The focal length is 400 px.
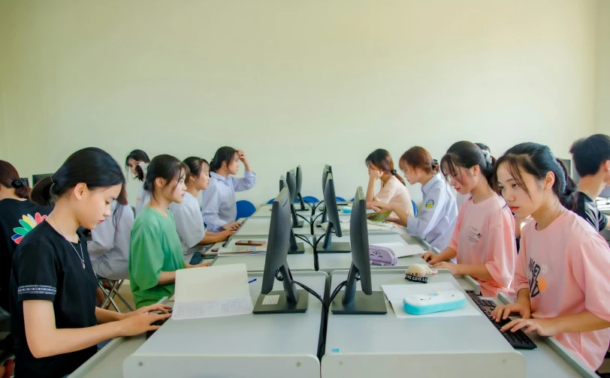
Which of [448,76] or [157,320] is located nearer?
[157,320]

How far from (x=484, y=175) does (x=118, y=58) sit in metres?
4.25

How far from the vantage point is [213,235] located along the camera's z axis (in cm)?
290

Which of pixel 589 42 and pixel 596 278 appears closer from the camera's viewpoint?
pixel 596 278

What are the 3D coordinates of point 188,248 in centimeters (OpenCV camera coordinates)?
(-81, 41, 273)

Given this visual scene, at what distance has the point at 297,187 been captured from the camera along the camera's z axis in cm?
338

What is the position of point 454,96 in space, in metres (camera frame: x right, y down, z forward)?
(1.69, -1.05, 4.46)

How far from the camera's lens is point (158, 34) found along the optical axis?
14.8ft

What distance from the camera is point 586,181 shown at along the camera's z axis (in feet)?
6.76

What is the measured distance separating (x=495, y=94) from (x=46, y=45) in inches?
204

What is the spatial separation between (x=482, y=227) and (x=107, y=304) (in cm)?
288

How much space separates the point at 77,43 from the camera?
4.59 meters

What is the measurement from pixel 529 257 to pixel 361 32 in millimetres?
3596

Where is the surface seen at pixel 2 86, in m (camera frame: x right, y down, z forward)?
(-3.60, -1.22, 4.71)

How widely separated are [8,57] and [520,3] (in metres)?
5.85

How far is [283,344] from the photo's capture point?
1067 mm

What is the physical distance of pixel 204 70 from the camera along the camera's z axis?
4.54 metres

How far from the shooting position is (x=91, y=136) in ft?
15.4

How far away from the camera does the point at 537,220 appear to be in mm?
1415

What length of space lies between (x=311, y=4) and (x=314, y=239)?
3.14 m
